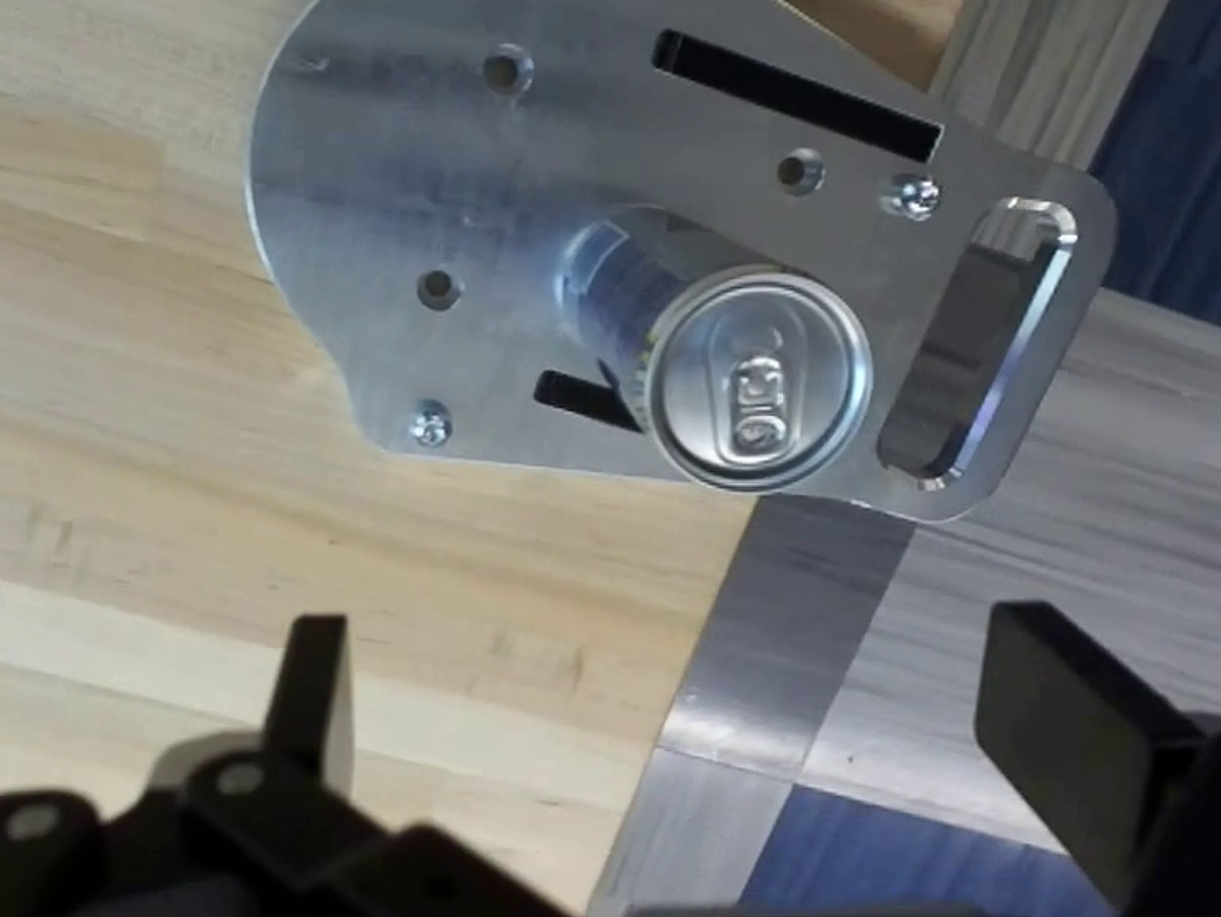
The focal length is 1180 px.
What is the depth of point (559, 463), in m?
0.41
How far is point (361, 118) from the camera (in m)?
0.36
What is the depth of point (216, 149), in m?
0.37
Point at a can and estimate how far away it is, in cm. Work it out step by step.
Location: (724, 336)
Edges: (663, 452), (753, 254)
Size in the image = √((753 - 663)² + (452 - 254)²) = 217 px
Actual size ≈ 5.0 cm
Depth = focal length × actual size / size in the image = 1180 × 5.0 / 217 = 27.2 cm
